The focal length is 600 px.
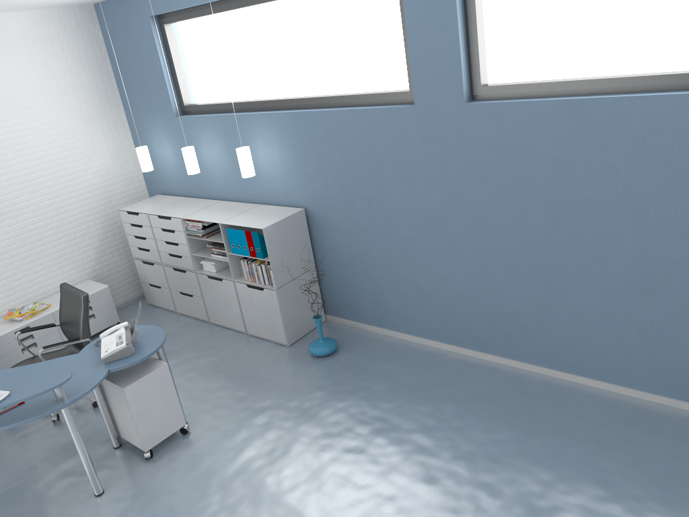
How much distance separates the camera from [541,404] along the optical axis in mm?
4106

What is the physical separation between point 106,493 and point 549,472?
2.85 metres

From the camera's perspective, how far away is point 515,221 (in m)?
4.10

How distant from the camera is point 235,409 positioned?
463 cm

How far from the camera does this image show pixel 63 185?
6.21 m

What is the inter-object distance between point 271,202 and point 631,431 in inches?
139

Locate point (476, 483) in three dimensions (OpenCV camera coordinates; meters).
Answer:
(0.78, 1.33, 3.54)

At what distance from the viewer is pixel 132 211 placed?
6.26 meters

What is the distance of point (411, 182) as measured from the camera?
4533 mm

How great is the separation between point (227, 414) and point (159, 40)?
367 cm

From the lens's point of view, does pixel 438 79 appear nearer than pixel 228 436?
Yes

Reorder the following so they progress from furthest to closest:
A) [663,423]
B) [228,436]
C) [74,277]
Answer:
[74,277] > [228,436] > [663,423]

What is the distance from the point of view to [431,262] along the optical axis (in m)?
4.71

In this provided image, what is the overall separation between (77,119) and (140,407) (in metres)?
3.54

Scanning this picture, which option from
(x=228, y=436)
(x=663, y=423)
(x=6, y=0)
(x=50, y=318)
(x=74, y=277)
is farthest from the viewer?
(x=74, y=277)

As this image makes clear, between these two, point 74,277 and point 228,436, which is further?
point 74,277

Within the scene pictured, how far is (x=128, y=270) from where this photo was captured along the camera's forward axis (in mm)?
6909

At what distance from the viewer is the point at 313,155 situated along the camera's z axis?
5071mm

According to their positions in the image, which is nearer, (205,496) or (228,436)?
(205,496)

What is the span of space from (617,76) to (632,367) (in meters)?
1.88

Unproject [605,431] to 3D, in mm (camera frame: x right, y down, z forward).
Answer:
(1650, 1092, 3775)

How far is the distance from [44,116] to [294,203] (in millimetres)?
2762

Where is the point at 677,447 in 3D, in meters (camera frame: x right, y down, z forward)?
(1.98, 1.13, 3.55)
